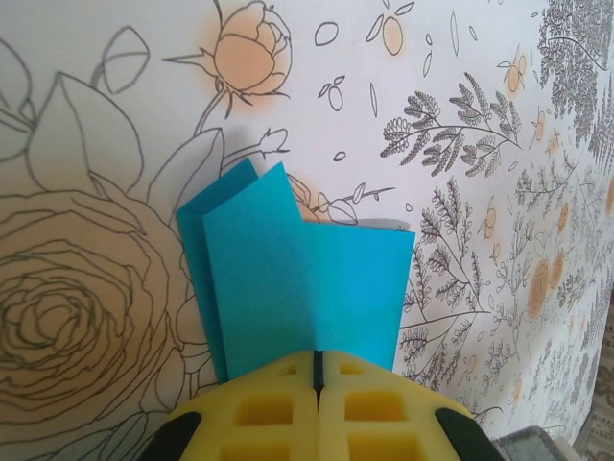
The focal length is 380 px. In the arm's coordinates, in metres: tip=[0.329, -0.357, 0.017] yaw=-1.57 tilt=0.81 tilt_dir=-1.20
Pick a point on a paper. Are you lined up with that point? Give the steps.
Paper: pixel (297, 269)
Going straight down, the gripper lands at: (308, 363)
Error right in the image ≈ -0.006 m
Error up in the image ≈ 0.027 m
Image right, in the arm's axes = (cos(yaw), sin(yaw)) = (cos(-1.57), sin(-1.57)) = (0.001, -1.000)
Image up, in the arm's axes = (-sin(yaw), cos(yaw)) = (1.000, 0.001)
Move = error right * image right + error up * image up = -0.006 * (0.001, -1.000) + 0.027 * (1.000, 0.001) = (0.027, 0.006) m
New position = tip + move = (0.329, -0.357) + (0.027, 0.006) = (0.356, -0.351) m
Distance to move = sqrt(0.027^2 + 0.006^2) = 0.028 m
Lined up (within 0.02 m)? 0.028 >= 0.02, so no
